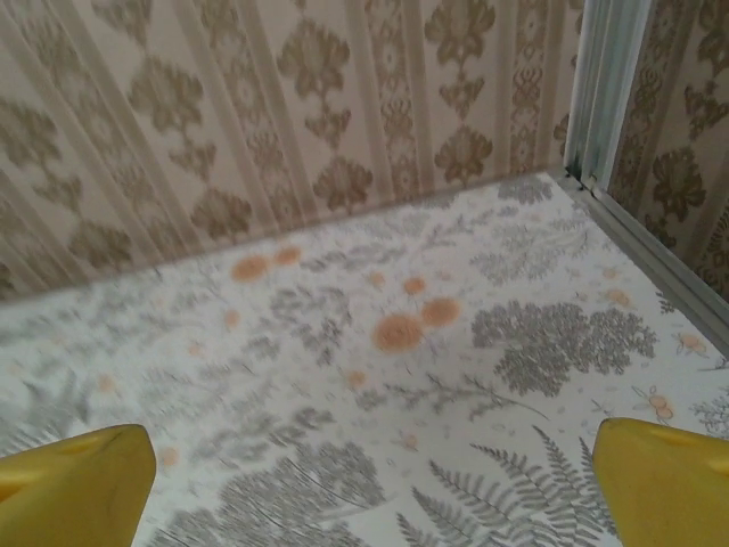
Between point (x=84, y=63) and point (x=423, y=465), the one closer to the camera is point (x=423, y=465).
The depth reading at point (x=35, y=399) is 38.0 centimetres.
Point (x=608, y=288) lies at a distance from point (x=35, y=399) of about 49.5 centimetres.
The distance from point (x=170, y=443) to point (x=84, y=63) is 33.1 centimetres.
